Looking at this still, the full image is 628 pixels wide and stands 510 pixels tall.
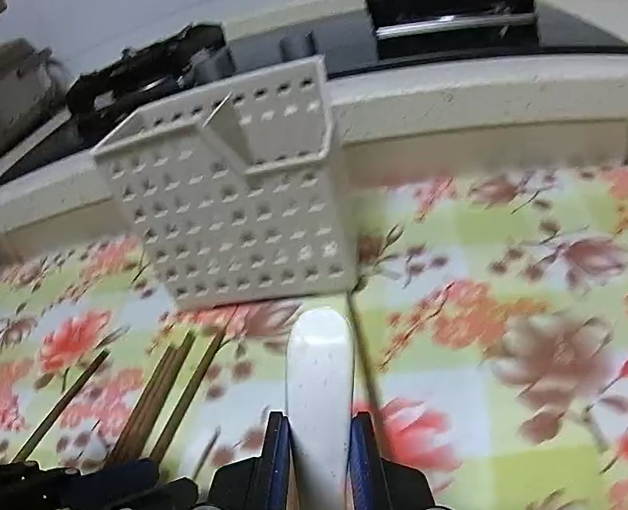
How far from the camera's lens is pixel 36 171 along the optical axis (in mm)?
526

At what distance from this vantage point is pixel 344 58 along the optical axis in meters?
0.477

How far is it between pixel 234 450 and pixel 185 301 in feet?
0.453

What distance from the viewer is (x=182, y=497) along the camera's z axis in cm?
19.6

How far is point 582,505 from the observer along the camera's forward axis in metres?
0.169

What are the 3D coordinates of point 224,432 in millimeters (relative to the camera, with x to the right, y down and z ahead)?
(-53, 103, 259)

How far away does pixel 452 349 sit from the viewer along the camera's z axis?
267 mm

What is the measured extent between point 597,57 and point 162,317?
0.457 metres

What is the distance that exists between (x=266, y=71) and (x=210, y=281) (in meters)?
0.156

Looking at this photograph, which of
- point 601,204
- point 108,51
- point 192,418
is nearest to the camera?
point 192,418

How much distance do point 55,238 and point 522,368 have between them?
0.530 meters

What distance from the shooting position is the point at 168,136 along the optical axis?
26.7cm

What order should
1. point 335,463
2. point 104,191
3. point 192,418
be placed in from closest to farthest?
point 335,463
point 192,418
point 104,191

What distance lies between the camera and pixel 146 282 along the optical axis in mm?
417

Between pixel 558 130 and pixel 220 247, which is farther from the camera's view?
pixel 558 130

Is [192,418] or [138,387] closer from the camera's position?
[192,418]

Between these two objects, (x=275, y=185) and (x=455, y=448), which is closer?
(x=455, y=448)

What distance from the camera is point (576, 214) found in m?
0.340

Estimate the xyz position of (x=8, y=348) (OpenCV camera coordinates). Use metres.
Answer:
(-0.307, 0.085, 0.398)

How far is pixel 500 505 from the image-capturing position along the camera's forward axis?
18.3cm

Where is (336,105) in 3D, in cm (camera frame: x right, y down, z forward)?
(1.8, -12.4, 37.5)

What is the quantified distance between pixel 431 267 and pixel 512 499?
18.0 centimetres

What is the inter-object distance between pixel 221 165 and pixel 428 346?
16.4cm
